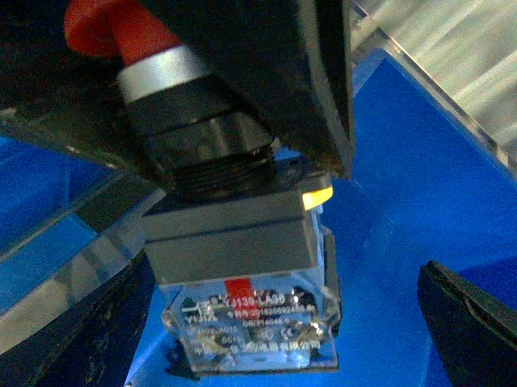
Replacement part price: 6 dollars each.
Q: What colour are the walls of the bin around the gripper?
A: Blue
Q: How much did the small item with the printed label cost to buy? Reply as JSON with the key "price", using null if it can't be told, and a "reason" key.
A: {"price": null, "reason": "The photo does not show what the item cost."}
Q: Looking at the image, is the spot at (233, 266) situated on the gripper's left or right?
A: left
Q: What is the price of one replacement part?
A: One replacement part costs 6 dollars.
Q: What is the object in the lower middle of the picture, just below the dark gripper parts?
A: It is a small block-shaped item with a grey top and a clear-looking lower part with printed text on it.
